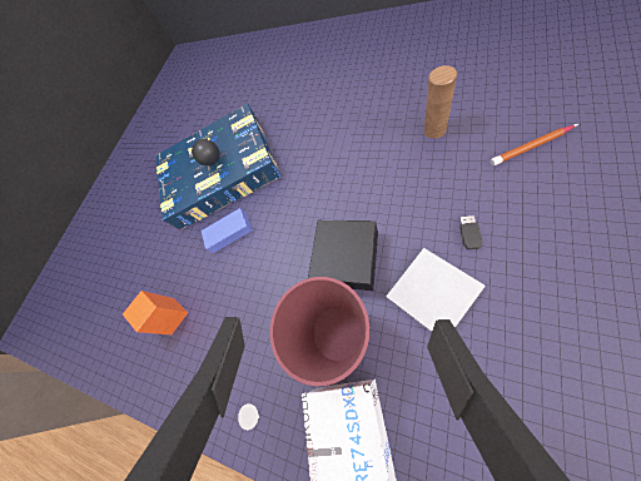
The straight-line distance between the point at (x=572, y=410) and the cup located at (x=319, y=331) is 9 inches.
Checking the box located at (x=347, y=434) against the cup located at (x=319, y=331), the farther from the camera turns out to be the cup.
The scene depth at the block located at (x=225, y=231) is 15 inches.
Seen from the camera, the tile located at (x=435, y=291) lies at a depth of 11 inches.
In camera coordinates, the coin located at (x=248, y=416) has a depth of 12 inches.
